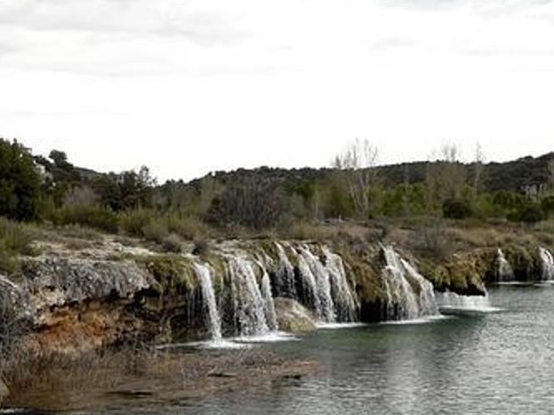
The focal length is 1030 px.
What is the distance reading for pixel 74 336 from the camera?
27895 mm

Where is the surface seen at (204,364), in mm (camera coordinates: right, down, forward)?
(-1922, 4139, 27189)

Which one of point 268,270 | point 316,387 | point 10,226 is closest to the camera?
point 316,387

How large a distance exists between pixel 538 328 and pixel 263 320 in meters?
10.0

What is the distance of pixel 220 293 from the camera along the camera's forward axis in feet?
109

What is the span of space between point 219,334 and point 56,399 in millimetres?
10081

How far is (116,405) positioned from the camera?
73.2ft

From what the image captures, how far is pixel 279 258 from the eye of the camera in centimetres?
3755

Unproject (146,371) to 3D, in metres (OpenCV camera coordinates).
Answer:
(-3.31, 4.18, 26.12)

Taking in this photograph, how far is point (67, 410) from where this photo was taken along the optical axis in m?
21.8

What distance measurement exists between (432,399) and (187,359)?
756 centimetres

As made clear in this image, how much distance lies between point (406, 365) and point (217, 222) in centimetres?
2254

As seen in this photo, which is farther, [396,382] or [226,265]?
[226,265]

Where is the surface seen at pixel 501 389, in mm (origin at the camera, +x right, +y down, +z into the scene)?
(5284, 4304, 24593)

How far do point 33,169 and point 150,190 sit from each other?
463 inches

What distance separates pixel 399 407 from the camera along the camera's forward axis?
22.4m

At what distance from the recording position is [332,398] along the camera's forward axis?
23.2 metres

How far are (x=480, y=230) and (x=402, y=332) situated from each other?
35.2 m

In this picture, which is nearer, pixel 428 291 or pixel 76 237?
pixel 76 237

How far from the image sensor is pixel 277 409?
2194 cm

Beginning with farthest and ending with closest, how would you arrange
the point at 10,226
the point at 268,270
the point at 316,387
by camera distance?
the point at 268,270, the point at 10,226, the point at 316,387

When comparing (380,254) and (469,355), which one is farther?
(380,254)

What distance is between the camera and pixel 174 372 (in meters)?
25.9
